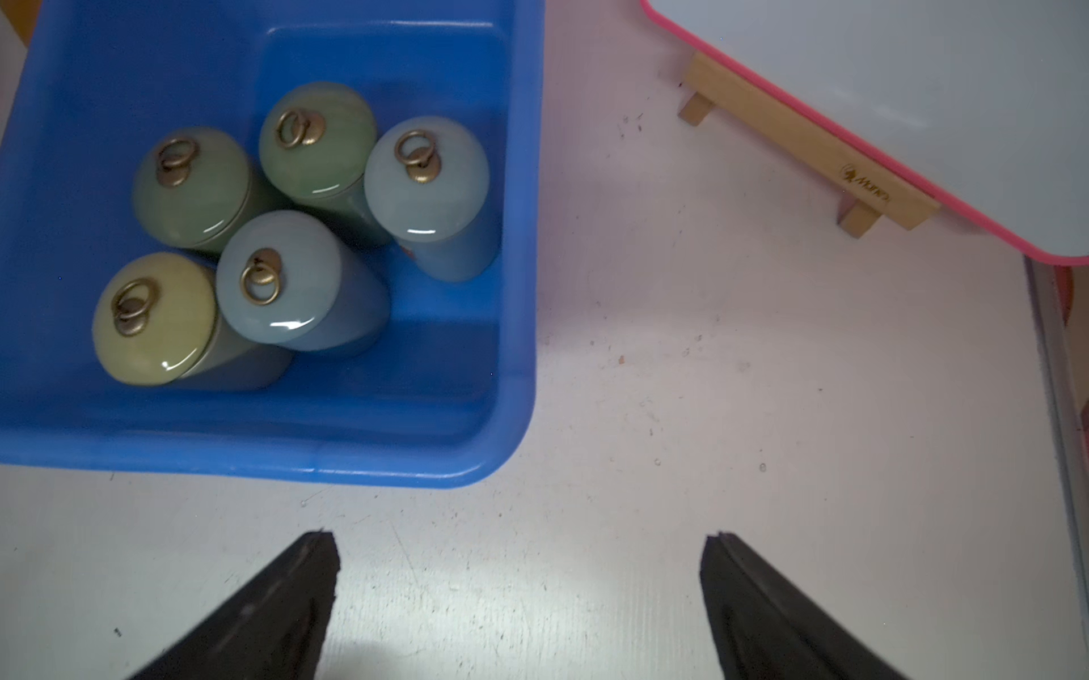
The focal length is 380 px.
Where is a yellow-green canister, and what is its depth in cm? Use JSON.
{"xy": [319, 131], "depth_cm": 24.2}
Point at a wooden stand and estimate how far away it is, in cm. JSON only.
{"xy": [882, 194], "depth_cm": 26.7}
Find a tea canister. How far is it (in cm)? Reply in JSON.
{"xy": [164, 336], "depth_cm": 22.5}
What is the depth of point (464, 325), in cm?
31.3
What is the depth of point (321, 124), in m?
0.242
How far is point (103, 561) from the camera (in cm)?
29.2
